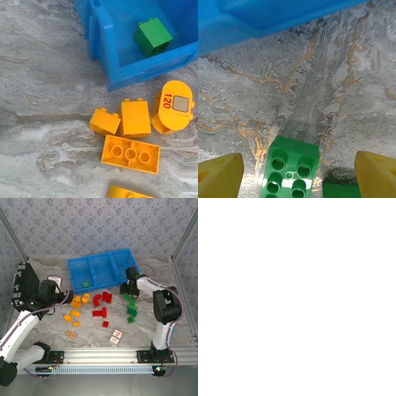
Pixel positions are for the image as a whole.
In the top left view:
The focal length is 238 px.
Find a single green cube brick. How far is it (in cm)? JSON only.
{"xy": [152, 36], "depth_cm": 31.3}
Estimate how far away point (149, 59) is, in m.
0.276
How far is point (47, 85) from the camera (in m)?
0.314
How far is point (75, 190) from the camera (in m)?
0.269
